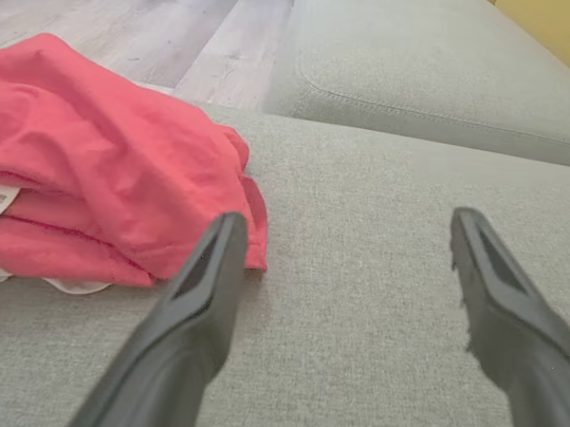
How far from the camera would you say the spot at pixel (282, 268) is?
Roughly 29.3 cm.
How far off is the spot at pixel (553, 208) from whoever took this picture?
Roughly 38.6 cm.
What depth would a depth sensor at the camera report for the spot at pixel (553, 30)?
Roughly 102.3 cm.
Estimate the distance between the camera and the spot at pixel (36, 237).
Roughly 25.2 cm.
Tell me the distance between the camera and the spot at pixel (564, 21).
Roughly 98.7 cm.
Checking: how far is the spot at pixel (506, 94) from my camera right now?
Roughly 65.5 cm.
